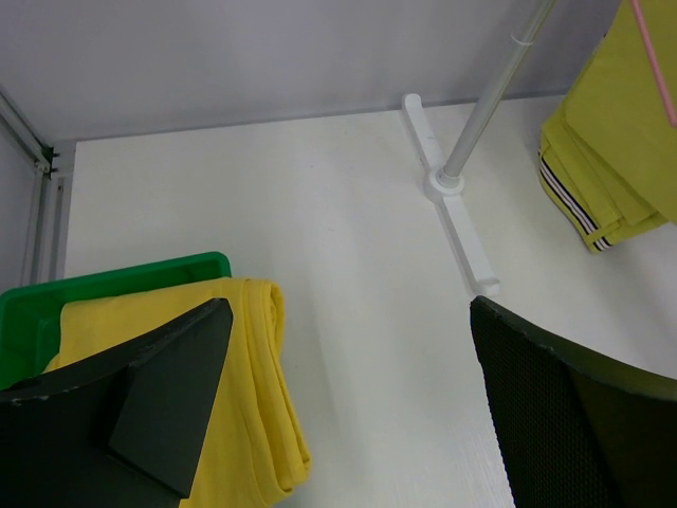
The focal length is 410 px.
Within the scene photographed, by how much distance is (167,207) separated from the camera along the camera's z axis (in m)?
0.578

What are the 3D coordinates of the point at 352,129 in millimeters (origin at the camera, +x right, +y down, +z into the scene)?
(14, -205, 679)

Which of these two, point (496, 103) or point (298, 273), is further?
point (298, 273)

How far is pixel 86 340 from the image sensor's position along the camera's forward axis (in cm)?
43.9

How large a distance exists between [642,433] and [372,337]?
460 mm

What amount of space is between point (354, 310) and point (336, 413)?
0.415 feet

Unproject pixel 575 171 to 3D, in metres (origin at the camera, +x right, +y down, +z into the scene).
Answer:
(0.337, -0.120, 0.595)

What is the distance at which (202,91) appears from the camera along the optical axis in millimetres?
617

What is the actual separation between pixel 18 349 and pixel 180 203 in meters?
0.256

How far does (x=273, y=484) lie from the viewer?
337mm

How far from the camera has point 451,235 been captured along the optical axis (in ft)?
1.935

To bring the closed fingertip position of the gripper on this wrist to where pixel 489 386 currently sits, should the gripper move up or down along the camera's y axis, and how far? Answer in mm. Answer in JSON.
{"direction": "down", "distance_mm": 23}

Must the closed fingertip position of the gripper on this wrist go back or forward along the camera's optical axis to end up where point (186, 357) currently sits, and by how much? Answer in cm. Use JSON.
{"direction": "back", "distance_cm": 3.7}

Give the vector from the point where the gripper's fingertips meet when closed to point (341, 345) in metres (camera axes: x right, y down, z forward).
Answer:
(-0.004, 0.092, 0.356)

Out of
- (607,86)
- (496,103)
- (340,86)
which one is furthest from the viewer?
(340,86)

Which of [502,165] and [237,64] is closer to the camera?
[237,64]

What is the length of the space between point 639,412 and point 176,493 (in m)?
0.105

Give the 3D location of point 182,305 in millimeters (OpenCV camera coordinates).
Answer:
(-165, 52, 421)

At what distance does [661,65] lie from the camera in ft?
1.496

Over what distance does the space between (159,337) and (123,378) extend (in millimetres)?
23

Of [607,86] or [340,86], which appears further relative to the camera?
[340,86]

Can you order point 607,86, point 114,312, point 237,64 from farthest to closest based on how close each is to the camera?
point 237,64 → point 607,86 → point 114,312

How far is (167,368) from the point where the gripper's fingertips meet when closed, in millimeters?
66

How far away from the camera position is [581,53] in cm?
71.1

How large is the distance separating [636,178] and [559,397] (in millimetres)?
526

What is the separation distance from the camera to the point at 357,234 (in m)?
0.584

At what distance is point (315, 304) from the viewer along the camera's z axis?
20.83 inches
